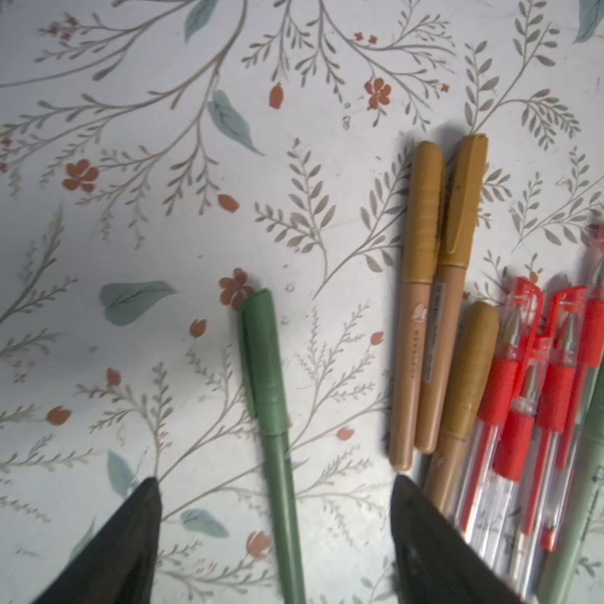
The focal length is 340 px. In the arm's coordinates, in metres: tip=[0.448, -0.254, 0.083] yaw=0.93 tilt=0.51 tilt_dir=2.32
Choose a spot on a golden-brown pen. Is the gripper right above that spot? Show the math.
Golden-brown pen: at (472, 149)
Going straight down, the gripper lands at: (261, 433)
Offset right in the picture ≈ 0.091 m
Offset up in the picture ≈ 0.113 m
Picture right, in the arm's axes = (cos(yaw), sin(yaw)) = (cos(0.93), sin(0.93)) = (0.598, 0.802)
Picture up, in the arm's axes = (-sin(yaw), cos(yaw)) = (-0.802, 0.598)
Move = offset right × picture right + offset up × picture up = 0.091 × (0.598, 0.802) + 0.113 × (-0.802, 0.598) = (-0.036, 0.141) m
Goal = tip + move = (0.448, -0.254) + (-0.036, 0.141) = (0.412, -0.113) m
Length of the move = √((-0.036)² + 0.141²) = 0.146 m
Lined up (within 0.02 m)? 0.146 ≥ 0.02, so no
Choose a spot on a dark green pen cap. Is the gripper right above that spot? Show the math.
Dark green pen cap: at (257, 313)
Going straight down, the gripper lands at: (261, 433)
Offset right in the picture ≈ -0.001 m
Offset up in the picture ≈ 0.048 m
Picture right, in the arm's axes = (cos(yaw), sin(yaw)) = (cos(0.93), sin(0.93)) = (0.598, 0.802)
Picture up, in the arm's axes = (-sin(yaw), cos(yaw)) = (-0.802, 0.598)
Move = offset right × picture right + offset up × picture up = -0.001 × (0.598, 0.802) + 0.048 × (-0.802, 0.598) = (-0.039, 0.028) m
Goal = tip + move = (0.448, -0.254) + (-0.039, 0.028) = (0.409, -0.226) m
Length of the move = √((-0.039)² + 0.028²) = 0.048 m
Lined up (within 0.02 m)? 0.048 ≥ 0.02, so no
